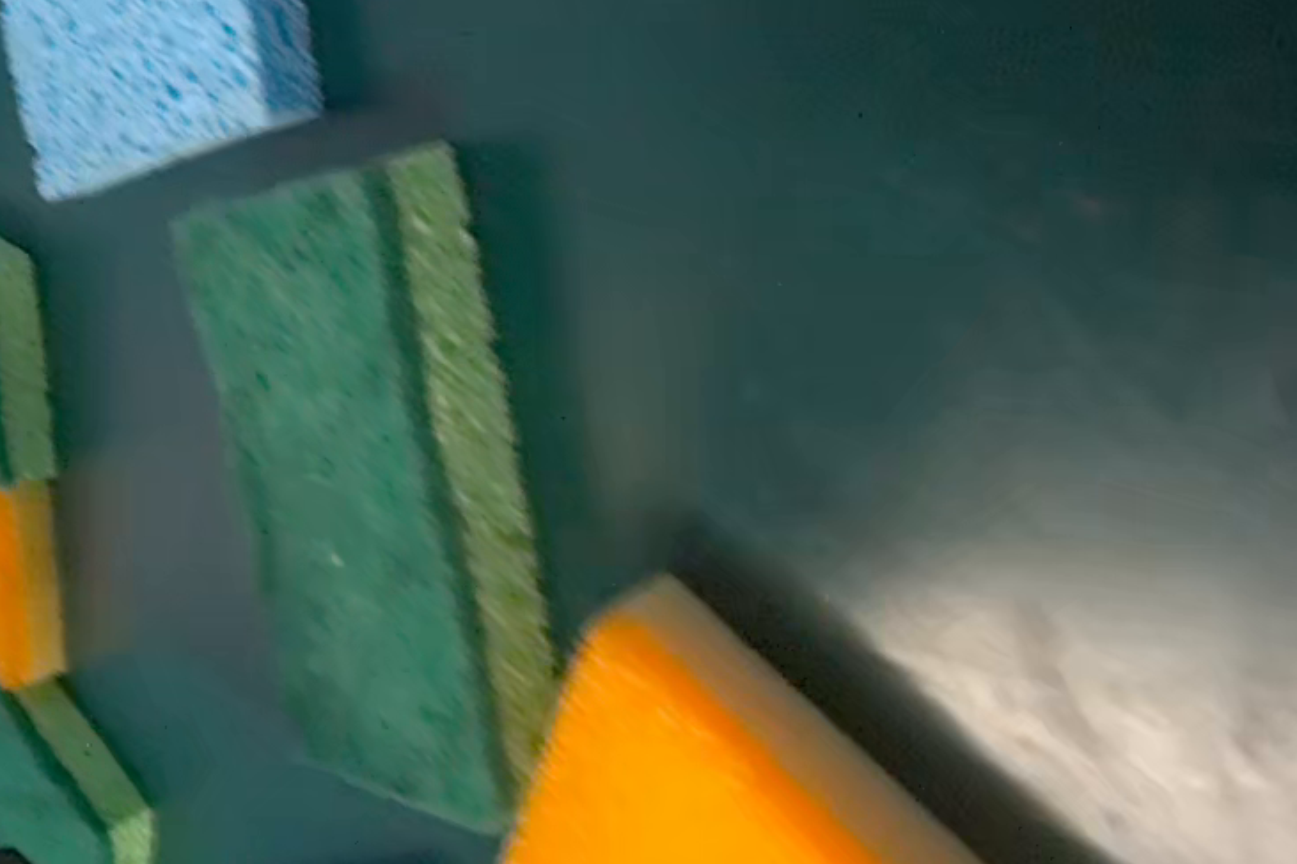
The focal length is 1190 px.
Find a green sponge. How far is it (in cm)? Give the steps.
Location: (338, 272)
Edge pixels: (310, 179), (467, 824)
Size in the image = sqrt((467 - 310)^2 + (824 - 179)^2) = 664 px
Physical size ≈ 11.3 cm
Depth = focal length * physical size / size in the image = 1190 * 11.3 / 664 = 20.3 cm
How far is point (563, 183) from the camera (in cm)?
19.6
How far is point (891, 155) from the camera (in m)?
0.153
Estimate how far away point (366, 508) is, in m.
0.220
